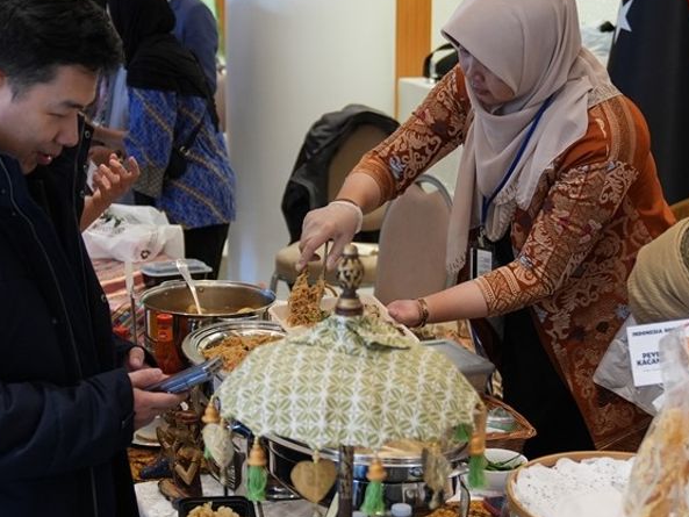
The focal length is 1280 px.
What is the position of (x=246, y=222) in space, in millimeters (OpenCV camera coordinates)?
(-441, -162, 5770)

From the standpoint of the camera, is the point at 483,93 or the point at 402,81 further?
the point at 402,81

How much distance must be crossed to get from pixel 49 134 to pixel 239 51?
4.10 meters

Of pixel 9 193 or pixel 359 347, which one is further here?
pixel 9 193

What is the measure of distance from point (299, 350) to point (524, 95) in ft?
4.10

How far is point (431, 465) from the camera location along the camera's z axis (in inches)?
51.5

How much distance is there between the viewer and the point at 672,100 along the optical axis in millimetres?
3786

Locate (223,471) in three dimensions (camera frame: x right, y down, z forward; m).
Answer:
(-0.14, 0.25, 1.50)

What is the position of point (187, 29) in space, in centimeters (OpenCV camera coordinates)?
(-68, -99, 552)

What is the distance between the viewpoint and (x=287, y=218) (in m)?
4.90

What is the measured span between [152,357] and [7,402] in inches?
28.0

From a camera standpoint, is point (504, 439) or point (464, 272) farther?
point (464, 272)

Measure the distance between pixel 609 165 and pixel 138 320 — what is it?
3.10 ft

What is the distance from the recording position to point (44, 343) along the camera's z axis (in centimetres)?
163

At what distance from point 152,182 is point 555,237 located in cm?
266

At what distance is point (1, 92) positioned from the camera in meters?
1.58

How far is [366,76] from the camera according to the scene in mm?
5361

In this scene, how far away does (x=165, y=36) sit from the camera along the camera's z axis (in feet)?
15.7

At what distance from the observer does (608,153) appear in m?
2.31

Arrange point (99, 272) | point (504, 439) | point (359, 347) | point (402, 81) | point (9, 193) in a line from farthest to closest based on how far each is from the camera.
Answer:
1. point (402, 81)
2. point (99, 272)
3. point (504, 439)
4. point (9, 193)
5. point (359, 347)

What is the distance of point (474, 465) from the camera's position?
1330 millimetres

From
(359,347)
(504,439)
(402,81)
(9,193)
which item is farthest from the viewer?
(402,81)

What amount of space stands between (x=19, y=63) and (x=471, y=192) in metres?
1.21
